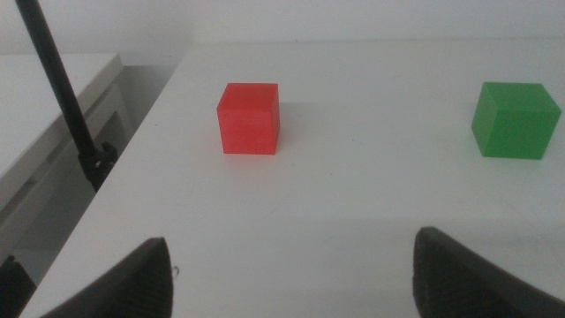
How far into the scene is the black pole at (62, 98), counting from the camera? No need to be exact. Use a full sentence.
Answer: Relative to the camera, the black pole at (62, 98) sits at a depth of 429 mm.
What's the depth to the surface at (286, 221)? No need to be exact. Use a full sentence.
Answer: From the viewpoint of this photo, the surface at (286, 221) is 309 mm away.
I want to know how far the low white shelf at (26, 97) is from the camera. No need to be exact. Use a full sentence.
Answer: From the lens, the low white shelf at (26, 97) is about 497 mm away.
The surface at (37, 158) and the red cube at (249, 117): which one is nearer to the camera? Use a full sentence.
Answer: Out of the surface at (37, 158) and the red cube at (249, 117), closest to the camera is the red cube at (249, 117).
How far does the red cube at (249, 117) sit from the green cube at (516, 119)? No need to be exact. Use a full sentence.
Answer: The red cube at (249, 117) lies at a distance from the green cube at (516, 119) of about 227 mm.
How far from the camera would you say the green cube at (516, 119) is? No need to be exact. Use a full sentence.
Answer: The distance between the lens and the green cube at (516, 119) is 337 mm.
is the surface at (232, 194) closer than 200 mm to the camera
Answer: No.
